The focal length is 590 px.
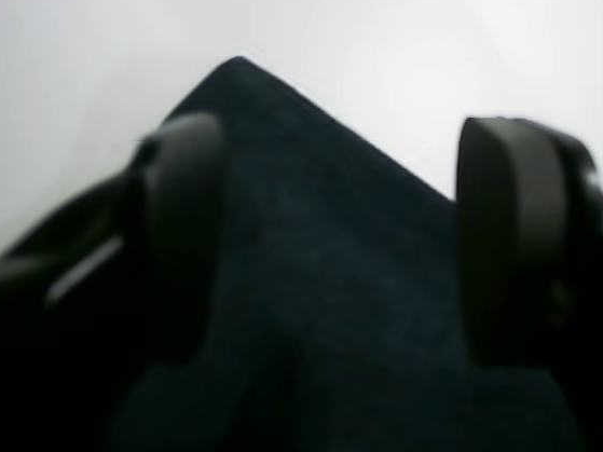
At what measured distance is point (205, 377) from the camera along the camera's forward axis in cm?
17.7

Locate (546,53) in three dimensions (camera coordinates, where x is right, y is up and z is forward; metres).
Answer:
(0.095, 0.067, 0.217)

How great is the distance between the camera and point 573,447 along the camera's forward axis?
180 mm

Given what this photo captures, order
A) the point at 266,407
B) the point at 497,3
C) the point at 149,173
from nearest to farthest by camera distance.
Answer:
the point at 149,173, the point at 266,407, the point at 497,3

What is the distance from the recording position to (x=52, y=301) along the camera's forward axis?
7.1 cm

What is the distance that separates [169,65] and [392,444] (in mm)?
141

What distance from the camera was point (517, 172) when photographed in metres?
0.084

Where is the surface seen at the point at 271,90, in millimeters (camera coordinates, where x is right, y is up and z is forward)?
(-10, 44, 190)

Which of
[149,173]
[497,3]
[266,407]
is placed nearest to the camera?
[149,173]

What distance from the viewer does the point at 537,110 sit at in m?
0.211

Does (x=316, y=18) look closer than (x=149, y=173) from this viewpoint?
No

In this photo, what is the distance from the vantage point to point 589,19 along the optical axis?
0.729ft

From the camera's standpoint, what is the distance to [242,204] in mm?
188

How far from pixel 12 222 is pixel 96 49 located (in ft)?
0.204

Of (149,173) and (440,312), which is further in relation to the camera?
(440,312)

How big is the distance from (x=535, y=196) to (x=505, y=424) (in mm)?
122

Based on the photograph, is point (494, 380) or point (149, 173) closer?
point (149, 173)

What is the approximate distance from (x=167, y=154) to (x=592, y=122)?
0.591 feet

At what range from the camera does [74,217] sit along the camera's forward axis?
83mm

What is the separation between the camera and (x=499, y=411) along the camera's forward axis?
7.16 inches

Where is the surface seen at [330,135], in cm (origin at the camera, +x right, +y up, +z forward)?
(1.0, 3.0, 19.1)

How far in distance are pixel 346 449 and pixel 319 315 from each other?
4.0cm
